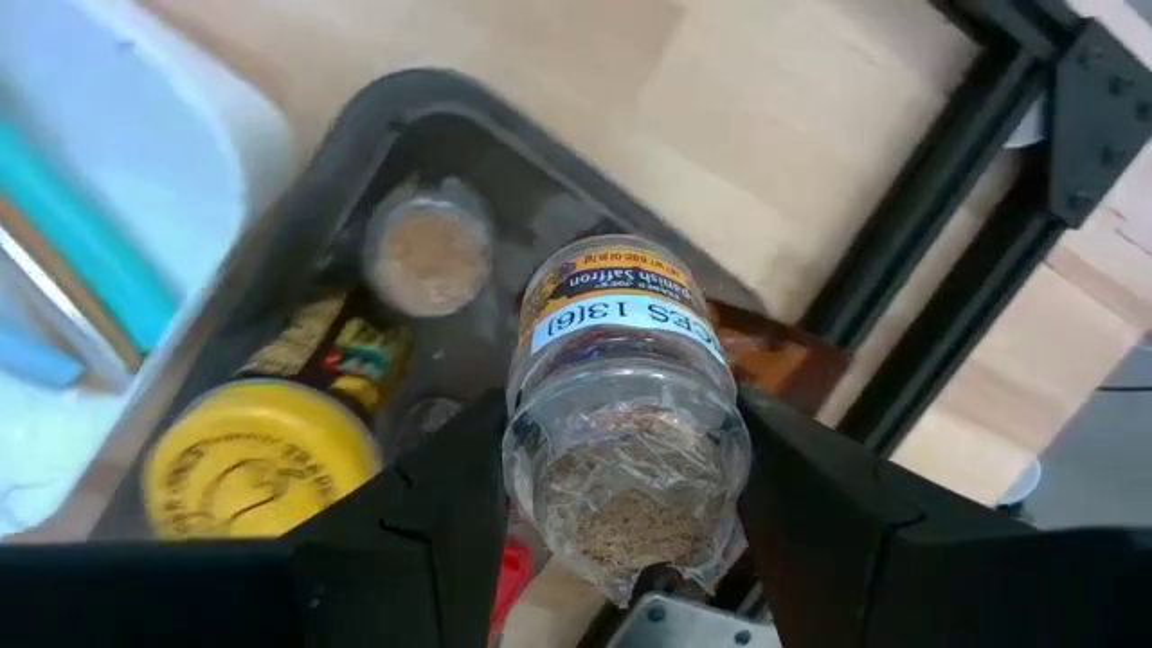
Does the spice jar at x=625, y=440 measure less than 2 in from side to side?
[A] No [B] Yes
[B] Yes
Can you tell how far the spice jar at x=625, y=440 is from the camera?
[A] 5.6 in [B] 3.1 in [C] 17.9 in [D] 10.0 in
[B] 3.1 in
